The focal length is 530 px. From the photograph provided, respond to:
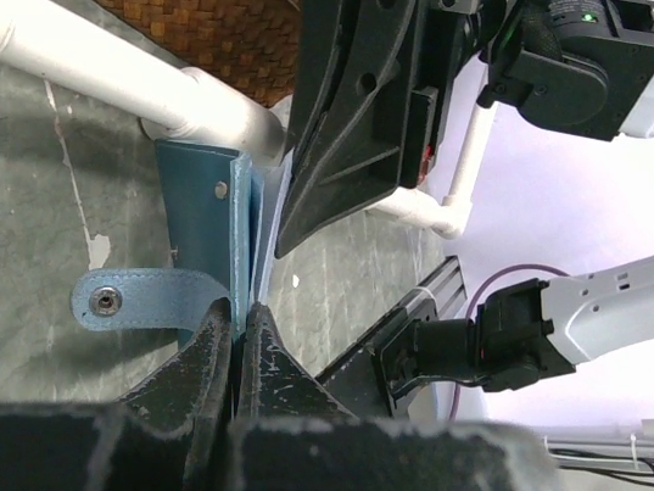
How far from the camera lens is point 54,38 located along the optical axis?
162 millimetres

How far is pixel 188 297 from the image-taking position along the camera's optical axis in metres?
0.17

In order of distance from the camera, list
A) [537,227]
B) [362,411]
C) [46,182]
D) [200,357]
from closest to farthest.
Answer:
[200,357], [46,182], [362,411], [537,227]

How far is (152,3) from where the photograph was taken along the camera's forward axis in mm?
257

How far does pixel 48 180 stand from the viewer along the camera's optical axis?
214mm

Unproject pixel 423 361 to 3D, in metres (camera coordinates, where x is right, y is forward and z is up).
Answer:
(0.094, 0.539, -0.116)

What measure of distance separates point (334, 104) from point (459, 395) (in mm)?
576

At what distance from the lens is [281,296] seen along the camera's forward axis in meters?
0.37

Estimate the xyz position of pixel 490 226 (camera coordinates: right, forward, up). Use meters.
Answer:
(0.236, 0.804, 0.029)

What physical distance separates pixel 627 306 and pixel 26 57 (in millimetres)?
440

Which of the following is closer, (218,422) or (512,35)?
(218,422)

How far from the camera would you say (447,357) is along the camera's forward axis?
52.5 cm

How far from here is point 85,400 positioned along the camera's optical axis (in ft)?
0.70

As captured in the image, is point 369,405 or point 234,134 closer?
point 234,134

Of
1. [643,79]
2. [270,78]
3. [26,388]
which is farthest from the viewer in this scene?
[270,78]

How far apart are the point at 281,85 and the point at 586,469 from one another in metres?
0.71

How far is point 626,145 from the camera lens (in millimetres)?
706

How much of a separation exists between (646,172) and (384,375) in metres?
0.46

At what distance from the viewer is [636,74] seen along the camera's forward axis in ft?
0.95

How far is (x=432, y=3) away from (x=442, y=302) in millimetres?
533

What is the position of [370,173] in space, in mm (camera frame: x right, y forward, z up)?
(21, 265, 36)

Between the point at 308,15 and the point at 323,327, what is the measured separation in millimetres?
248

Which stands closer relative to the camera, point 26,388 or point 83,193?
point 26,388
